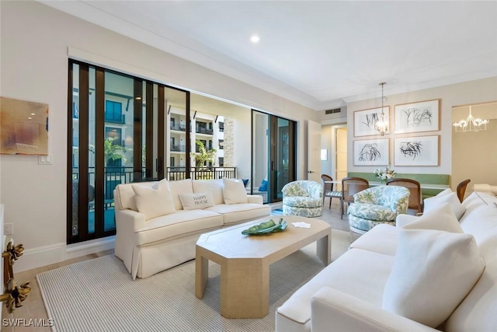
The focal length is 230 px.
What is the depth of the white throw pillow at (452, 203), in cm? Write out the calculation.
Edge pixels: (424, 200), (465, 209)
Real span ≈ 36.4 cm
Apparent span = √((465 - 424)² + (209 - 200)²) = 42 px
Distance from the camera = focal length · real span / apparent span = 230 · 36.4 / 42 = 199.3 cm
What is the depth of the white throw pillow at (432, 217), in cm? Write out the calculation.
Edge pixels: (401, 227), (463, 232)
Real span ≈ 35.7 cm
Apparent span = √((463 - 401)² + (232 - 227)²) = 62 px
Distance from the camera = focal length · real span / apparent span = 230 · 35.7 / 62 = 132.4 cm
